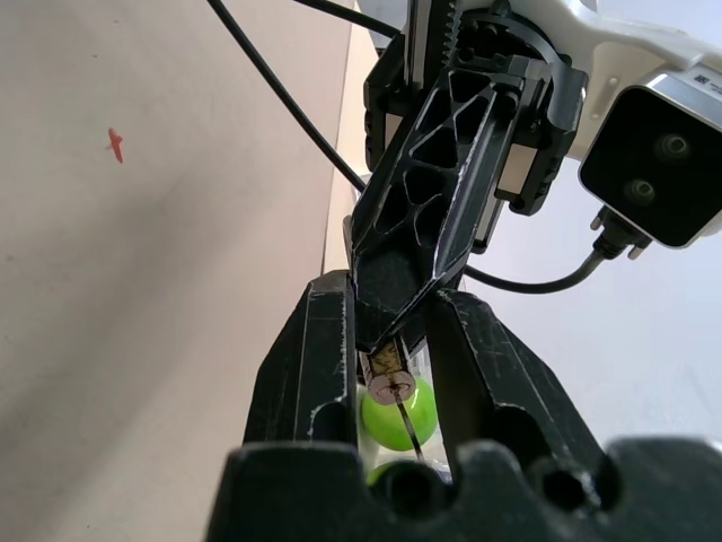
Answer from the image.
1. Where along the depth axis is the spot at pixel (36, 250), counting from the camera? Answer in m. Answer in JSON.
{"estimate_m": 0.154}
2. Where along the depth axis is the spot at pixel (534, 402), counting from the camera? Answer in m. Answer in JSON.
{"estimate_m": 0.066}
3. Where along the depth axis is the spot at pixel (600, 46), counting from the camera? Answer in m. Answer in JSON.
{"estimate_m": 0.135}
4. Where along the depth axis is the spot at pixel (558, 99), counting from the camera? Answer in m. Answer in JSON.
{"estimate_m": 0.120}
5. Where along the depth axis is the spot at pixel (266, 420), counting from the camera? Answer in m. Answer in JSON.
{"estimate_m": 0.065}
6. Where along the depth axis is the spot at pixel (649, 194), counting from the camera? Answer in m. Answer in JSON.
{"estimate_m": 0.139}
